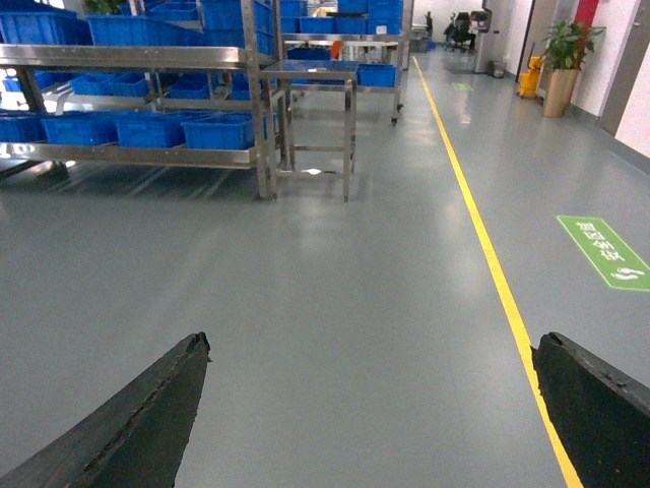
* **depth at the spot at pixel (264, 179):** 2.55 m
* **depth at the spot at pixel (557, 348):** 0.09 m
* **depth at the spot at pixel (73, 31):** 2.22 m
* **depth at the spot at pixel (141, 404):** 0.07 m
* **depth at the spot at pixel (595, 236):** 2.26 m
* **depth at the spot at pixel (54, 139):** 2.44 m
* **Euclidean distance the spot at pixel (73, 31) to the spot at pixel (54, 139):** 0.63 m
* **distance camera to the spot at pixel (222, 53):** 2.07 m
